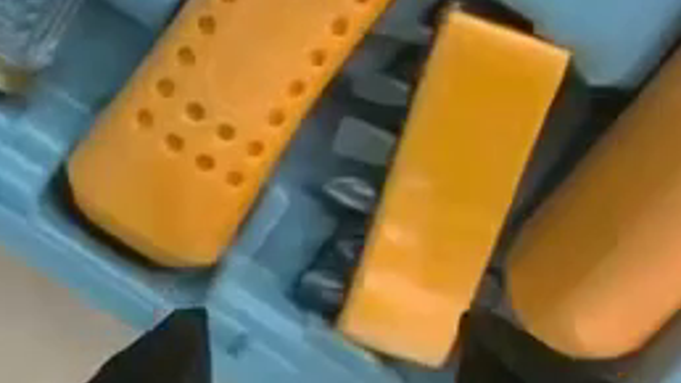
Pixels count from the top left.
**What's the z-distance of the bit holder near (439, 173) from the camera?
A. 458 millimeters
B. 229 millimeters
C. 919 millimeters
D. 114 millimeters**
D

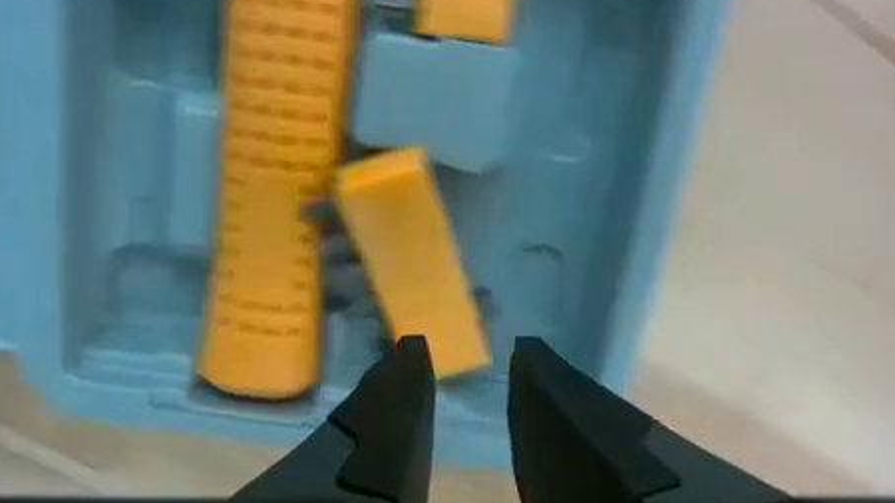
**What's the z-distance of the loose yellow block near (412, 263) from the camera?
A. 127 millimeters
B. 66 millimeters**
A

